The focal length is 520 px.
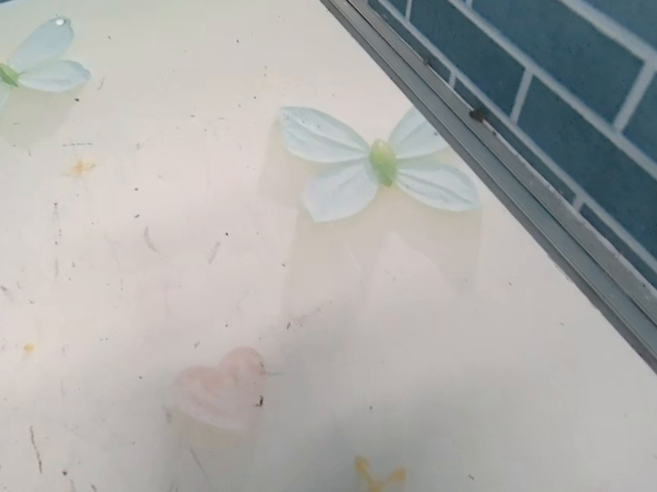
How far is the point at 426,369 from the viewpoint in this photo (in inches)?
8.30

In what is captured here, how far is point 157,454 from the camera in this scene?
18.3cm

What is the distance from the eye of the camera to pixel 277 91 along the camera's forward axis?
311 millimetres

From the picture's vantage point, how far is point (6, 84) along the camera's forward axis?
31.0 centimetres

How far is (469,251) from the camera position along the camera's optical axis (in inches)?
9.72

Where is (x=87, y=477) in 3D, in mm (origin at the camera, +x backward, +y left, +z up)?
(-176, 88, -80)

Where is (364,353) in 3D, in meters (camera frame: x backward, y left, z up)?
(-0.213, -0.014, -0.042)

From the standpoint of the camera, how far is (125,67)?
0.32 metres

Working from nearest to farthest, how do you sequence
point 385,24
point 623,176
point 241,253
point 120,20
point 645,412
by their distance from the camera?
point 645,412
point 241,253
point 623,176
point 120,20
point 385,24

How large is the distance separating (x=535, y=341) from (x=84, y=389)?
0.18m

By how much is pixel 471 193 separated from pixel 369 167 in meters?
0.05

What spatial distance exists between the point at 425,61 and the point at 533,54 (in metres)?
0.11

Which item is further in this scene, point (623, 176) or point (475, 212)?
point (623, 176)

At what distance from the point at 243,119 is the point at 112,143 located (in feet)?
0.24

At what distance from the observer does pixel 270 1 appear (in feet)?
1.21

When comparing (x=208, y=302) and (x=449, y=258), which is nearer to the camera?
(x=208, y=302)

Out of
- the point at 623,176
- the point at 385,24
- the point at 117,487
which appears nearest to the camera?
the point at 117,487

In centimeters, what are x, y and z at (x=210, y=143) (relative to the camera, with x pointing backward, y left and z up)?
(-28.4, 6.6, 5.2)

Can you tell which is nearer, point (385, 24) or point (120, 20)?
point (120, 20)

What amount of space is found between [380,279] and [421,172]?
6.8cm

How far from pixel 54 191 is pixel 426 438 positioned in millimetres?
212

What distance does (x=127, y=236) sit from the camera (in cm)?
24.3

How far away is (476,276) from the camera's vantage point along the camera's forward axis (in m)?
0.24
